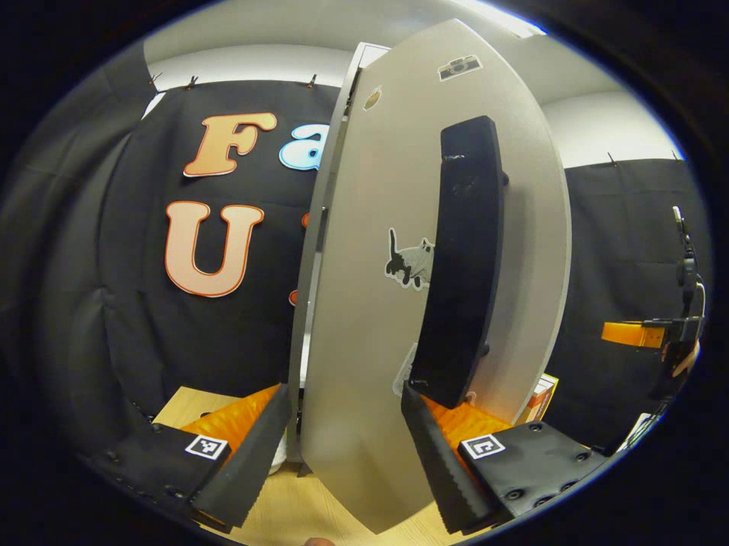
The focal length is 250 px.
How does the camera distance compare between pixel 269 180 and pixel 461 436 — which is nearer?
pixel 461 436

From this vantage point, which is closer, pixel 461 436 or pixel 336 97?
pixel 461 436

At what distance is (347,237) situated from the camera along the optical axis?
0.864 feet

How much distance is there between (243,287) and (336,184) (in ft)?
1.808

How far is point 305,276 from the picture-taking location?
30.9cm

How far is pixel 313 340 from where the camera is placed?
315 mm

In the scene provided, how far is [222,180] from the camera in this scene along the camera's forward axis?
2.137 ft

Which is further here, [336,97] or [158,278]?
[336,97]

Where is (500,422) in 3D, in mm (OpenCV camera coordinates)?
(66, 78, 79)

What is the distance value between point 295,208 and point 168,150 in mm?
629

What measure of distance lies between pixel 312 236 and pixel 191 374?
2.712 ft

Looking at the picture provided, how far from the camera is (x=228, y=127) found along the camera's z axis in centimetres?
65.3

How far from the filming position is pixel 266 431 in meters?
0.086

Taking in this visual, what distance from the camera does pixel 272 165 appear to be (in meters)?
0.698

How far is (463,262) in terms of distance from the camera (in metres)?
0.111

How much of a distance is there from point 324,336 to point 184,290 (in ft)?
2.117

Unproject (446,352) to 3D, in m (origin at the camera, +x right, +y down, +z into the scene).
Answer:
(0.042, 0.045, 0.113)

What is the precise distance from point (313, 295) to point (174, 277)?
25.23 inches

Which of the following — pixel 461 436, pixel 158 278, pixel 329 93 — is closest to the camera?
pixel 461 436

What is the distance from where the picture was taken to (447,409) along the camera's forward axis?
0.102 metres

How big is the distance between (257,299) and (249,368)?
295 mm

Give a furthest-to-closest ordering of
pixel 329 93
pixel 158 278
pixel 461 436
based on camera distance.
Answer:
1. pixel 329 93
2. pixel 158 278
3. pixel 461 436

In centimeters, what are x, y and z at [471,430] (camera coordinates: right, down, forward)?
(4.9, 7.8, 7.8)
